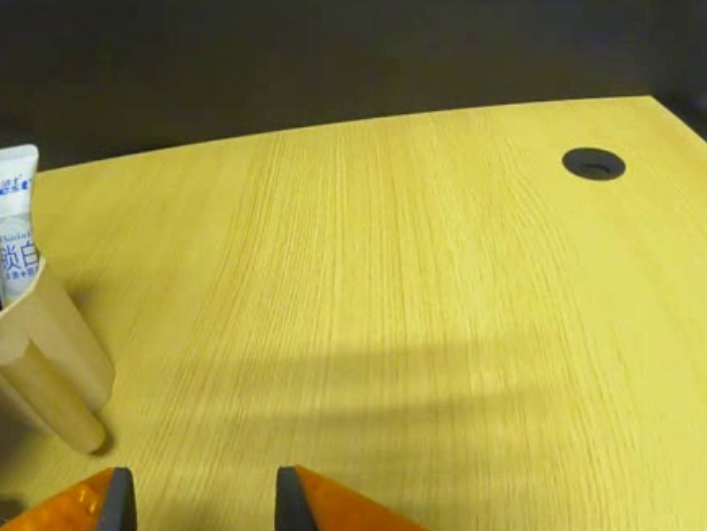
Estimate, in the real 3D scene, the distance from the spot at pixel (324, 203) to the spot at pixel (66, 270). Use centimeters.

about 22.5 centimeters

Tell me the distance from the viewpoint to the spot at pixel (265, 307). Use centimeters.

about 32.3 centimeters

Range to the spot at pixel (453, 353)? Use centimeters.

about 27.4 centimeters

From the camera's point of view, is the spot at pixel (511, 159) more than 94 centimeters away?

nope

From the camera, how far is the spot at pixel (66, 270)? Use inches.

about 15.3 inches

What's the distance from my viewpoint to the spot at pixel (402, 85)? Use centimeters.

about 49.0 centimeters

